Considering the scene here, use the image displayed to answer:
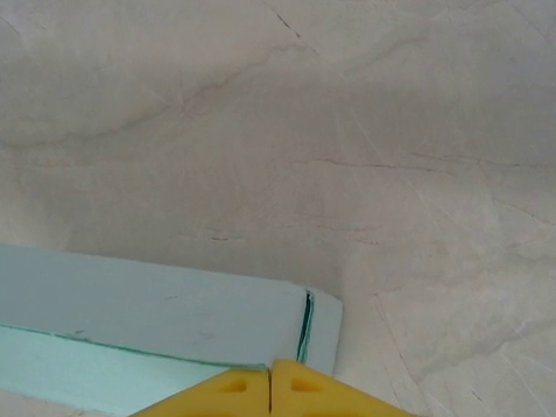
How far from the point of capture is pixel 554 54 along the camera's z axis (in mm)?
206

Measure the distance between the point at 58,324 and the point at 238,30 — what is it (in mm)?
182

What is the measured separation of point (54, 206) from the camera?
9.96 inches

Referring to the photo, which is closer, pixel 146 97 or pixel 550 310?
pixel 550 310

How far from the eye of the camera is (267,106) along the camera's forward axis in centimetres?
23.2

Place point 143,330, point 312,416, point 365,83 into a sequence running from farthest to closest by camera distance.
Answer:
point 365,83, point 143,330, point 312,416

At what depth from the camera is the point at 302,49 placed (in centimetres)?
23.1

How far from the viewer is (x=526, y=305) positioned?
0.653 ft

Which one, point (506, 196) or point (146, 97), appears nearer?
point (506, 196)

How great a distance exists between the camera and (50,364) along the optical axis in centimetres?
11.2

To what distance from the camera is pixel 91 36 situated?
25.8cm

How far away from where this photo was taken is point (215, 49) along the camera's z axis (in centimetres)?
24.1

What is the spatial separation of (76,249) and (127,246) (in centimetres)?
3.2

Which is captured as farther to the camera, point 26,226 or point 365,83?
point 26,226

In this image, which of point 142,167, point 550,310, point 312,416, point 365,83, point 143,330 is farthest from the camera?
point 142,167

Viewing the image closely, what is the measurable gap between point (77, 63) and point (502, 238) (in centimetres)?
24.1

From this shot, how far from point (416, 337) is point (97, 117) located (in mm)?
202

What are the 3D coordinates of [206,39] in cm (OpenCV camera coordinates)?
(-3.8, -9.0, 24.3)

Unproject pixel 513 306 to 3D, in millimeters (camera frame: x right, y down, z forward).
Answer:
(102, 43, 200)

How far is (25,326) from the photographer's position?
0.348 ft

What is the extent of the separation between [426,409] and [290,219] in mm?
105

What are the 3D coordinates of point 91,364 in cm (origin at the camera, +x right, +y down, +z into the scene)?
(-4.5, 3.7, 10.7)

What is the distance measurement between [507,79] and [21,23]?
27.0cm
